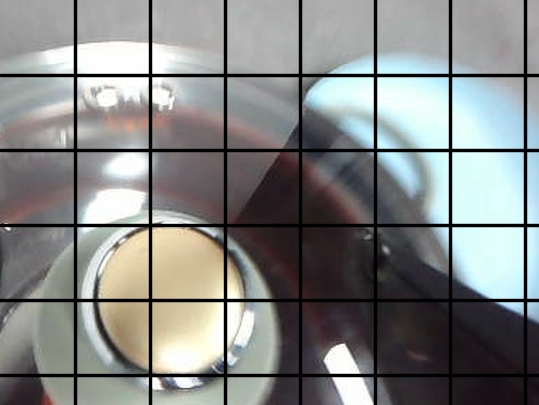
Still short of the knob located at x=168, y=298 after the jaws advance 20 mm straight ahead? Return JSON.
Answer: {"value": true}
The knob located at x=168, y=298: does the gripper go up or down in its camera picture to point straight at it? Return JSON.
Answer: {"value": "down"}
